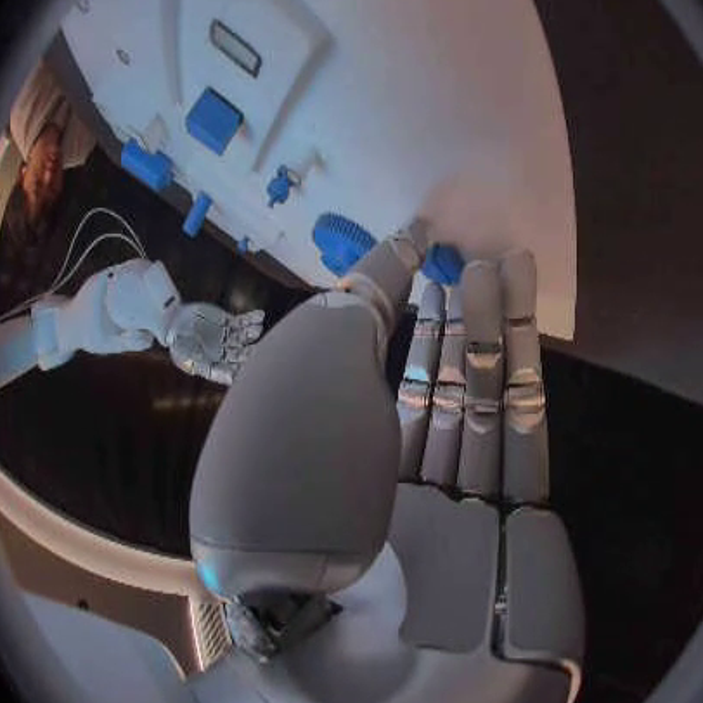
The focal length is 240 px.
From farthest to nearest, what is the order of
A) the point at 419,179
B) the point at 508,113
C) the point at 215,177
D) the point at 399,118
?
the point at 215,177
the point at 419,179
the point at 399,118
the point at 508,113

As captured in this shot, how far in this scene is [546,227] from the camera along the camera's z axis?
67 mm

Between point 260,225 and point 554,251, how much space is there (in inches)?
9.88

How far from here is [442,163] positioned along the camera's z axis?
7.4cm

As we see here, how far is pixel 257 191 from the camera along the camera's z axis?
167 mm

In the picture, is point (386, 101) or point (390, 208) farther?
point (390, 208)

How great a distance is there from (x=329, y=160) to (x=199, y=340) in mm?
292

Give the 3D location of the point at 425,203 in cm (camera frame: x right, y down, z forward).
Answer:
(3.4, -5.6, 9.7)

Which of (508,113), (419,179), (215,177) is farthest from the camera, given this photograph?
(215,177)

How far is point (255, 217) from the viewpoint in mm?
212

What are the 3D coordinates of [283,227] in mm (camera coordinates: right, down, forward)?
(-70, -99, 216)

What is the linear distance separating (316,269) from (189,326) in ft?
0.645

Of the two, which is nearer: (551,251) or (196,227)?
(551,251)

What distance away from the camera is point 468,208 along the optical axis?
0.085m

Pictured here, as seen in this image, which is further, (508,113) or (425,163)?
(425,163)

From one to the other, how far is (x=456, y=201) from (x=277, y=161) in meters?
0.105

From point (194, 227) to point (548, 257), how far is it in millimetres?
280

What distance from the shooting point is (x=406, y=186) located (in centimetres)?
9.4

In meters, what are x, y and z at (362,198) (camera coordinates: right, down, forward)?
(0.005, -0.068, 0.118)

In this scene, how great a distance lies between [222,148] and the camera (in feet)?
0.277

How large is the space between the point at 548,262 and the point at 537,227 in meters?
0.019

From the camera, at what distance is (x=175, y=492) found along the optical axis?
1196mm

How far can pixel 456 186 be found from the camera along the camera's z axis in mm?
79
